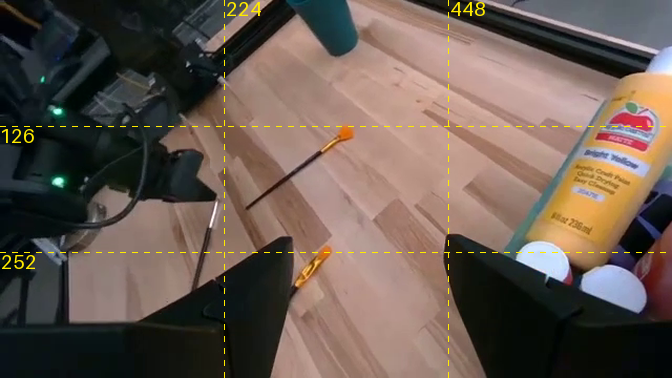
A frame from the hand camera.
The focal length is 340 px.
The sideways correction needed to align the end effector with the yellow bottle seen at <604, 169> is 15.9 centimetres right.
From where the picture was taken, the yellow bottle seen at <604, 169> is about 21.9 centimetres away.
